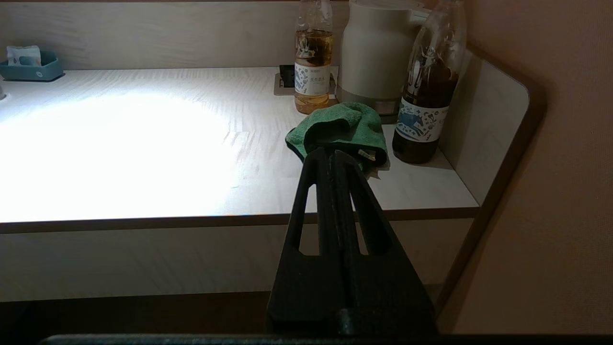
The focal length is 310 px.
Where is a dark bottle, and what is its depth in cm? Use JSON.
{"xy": [435, 65], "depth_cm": 37.3}
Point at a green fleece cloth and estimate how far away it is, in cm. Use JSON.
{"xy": [341, 127], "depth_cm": 44.1}
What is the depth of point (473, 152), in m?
0.398
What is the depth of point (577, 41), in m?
0.277
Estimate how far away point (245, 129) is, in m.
0.536
